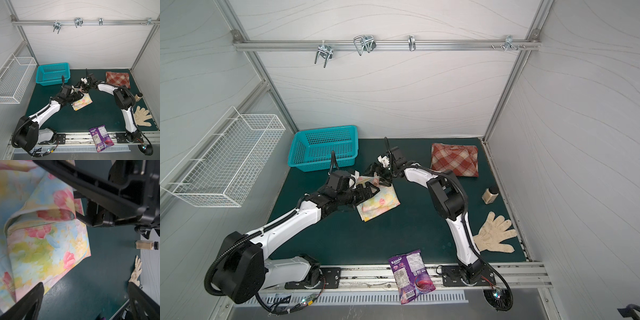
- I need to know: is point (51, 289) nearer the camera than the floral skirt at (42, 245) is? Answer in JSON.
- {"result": false}
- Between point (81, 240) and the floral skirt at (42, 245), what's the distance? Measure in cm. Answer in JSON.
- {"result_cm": 9}
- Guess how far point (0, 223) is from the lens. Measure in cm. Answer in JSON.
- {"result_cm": 14}
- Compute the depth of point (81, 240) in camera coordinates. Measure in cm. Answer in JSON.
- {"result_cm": 21}
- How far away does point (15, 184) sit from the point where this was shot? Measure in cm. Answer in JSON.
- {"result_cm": 15}
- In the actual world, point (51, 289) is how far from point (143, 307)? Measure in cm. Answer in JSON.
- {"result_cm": 18}
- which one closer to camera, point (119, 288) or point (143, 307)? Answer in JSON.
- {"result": "point (143, 307)"}
